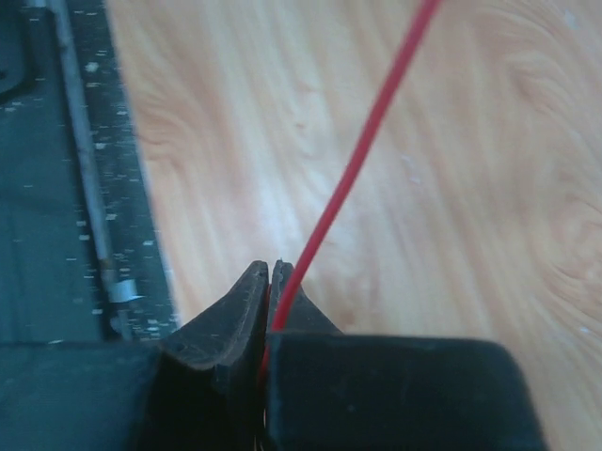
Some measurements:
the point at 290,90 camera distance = 7.4 in
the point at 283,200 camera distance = 7.1 in
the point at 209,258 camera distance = 7.2 in
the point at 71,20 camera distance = 9.5 in
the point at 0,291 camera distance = 7.8 in
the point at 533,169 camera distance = 6.4 in
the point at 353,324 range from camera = 6.5 in
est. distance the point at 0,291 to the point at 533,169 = 10.0 in
